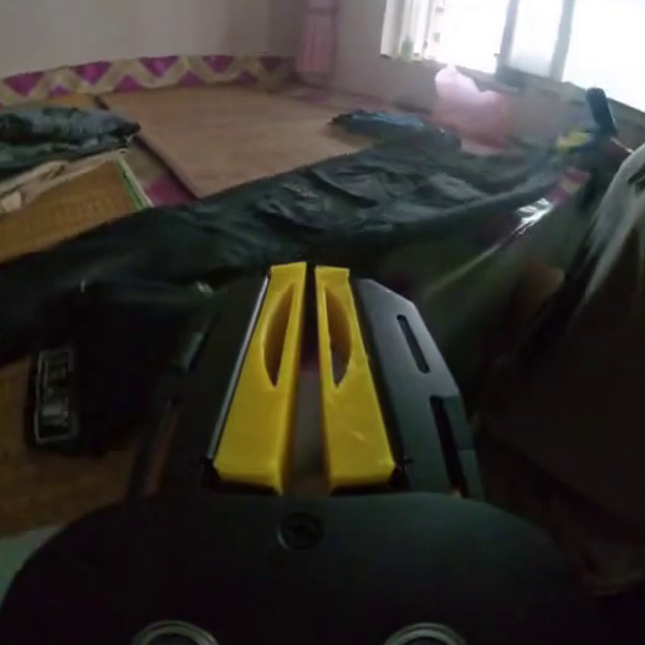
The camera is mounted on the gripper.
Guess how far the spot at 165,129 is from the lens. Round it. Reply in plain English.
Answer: That's 1.0 m.
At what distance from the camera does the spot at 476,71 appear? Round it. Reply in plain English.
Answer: About 1.7 m.
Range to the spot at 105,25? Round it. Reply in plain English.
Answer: The spot at 105,25 sits about 1.4 m away.
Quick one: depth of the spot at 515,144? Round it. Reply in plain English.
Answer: Maybe 1.5 m.
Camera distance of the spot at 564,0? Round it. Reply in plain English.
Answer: Somewhere near 1.1 m.
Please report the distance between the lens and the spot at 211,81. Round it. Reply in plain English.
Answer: 2.2 m or so.
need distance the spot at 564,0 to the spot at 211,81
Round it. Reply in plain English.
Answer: Estimated: 2.5 m.
